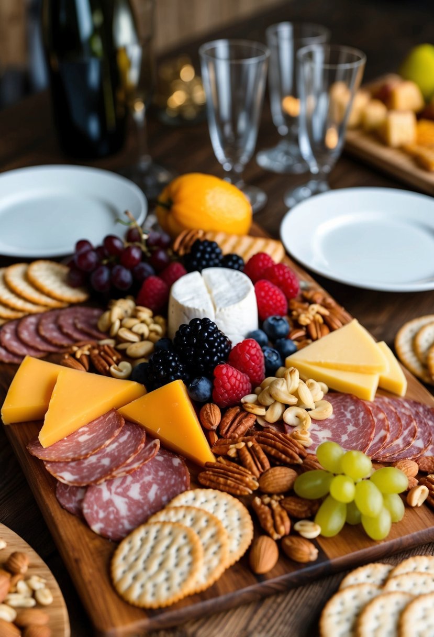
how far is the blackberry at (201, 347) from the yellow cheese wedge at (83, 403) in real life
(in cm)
8.6cm
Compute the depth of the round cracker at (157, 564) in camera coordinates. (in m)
0.548m
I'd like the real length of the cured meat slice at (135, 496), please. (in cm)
6.8cm
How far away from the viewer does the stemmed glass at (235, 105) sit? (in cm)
86.4cm
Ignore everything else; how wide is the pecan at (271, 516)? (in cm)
1.7cm
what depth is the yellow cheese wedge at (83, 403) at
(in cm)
63.6cm
